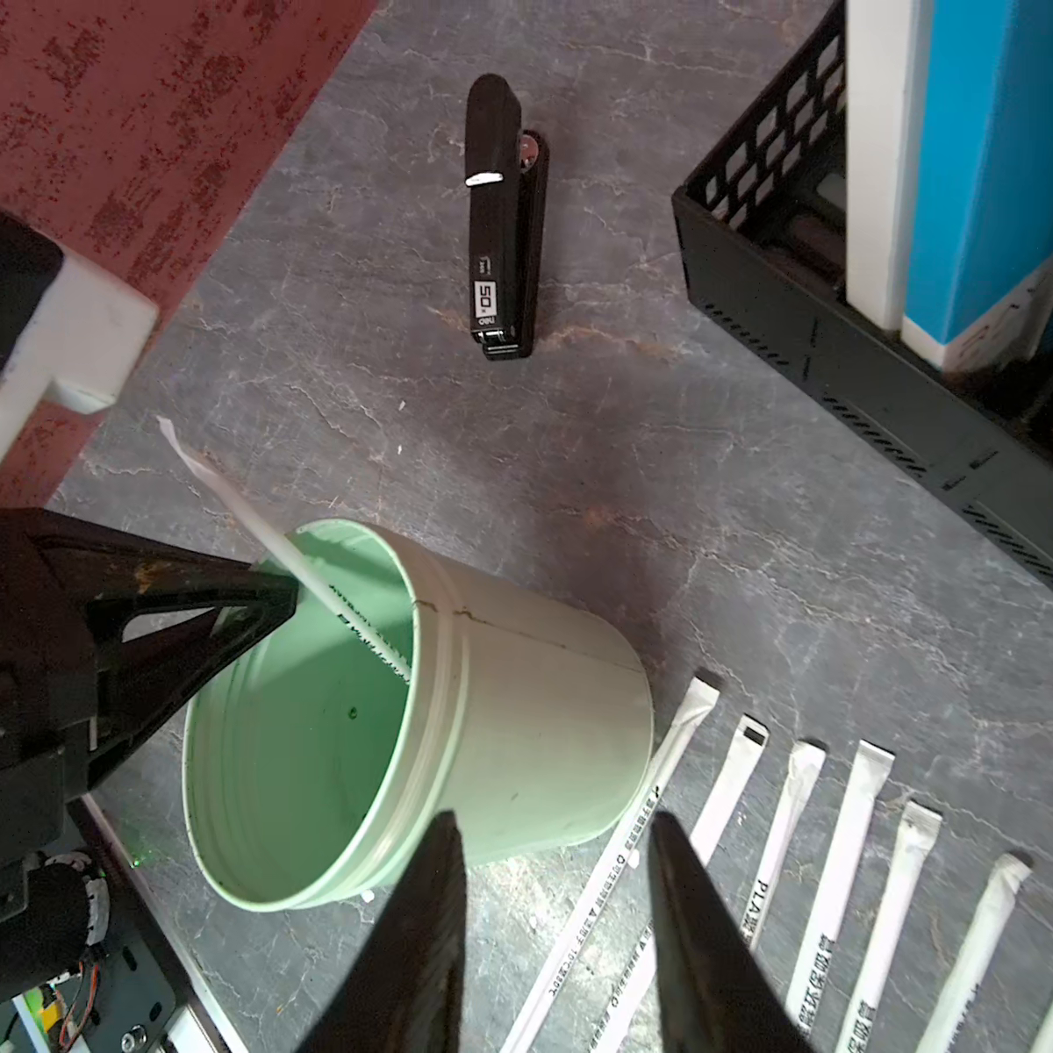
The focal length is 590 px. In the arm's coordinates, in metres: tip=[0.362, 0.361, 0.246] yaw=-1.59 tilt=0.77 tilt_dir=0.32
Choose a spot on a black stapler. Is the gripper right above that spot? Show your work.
Black stapler: at (503, 147)
Where the gripper would land: (698, 736)
Gap right in the picture ≈ -0.089 m
Gap up in the picture ≈ 0.307 m
Picture right, in the arm's axes = (cos(yaw), sin(yaw)) = (cos(-1.59), sin(-1.59)) = (-0.019, -1.000)
Picture up, in the arm's axes = (-sin(yaw), cos(yaw)) = (1.000, -0.019)
Move = gap right × picture right + gap up × picture up = -0.089 × (-0.019, -1.000) + 0.307 × (1.000, -0.019) = (0.309, 0.083) m
Target = tip + move = (0.362, 0.361) + (0.309, 0.083) = (0.671, 0.444) m
Length of the move = √(0.309² + 0.083²) = 0.320 m
Lined up (within 0.02 m)? 0.320 ≥ 0.02, so no
